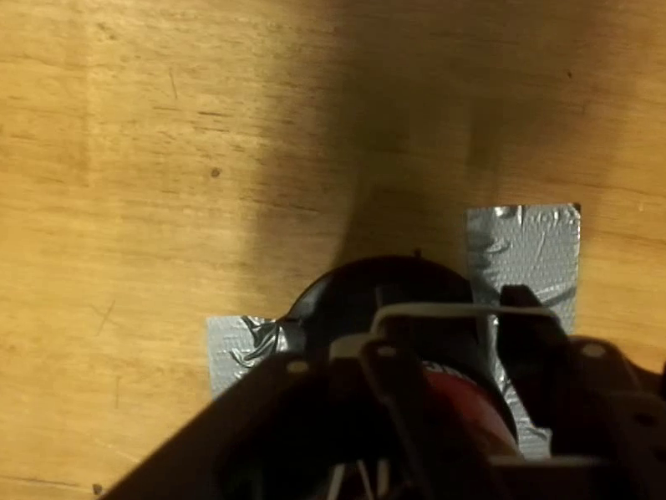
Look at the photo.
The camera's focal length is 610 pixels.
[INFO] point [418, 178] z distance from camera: 25.4 centimetres.
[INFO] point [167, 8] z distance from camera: 23.5 centimetres.
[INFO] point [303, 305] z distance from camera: 26.9 centimetres.
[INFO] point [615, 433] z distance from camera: 9.3 centimetres.
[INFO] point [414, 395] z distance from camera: 10.3 centimetres.
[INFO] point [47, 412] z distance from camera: 28.8 centimetres.
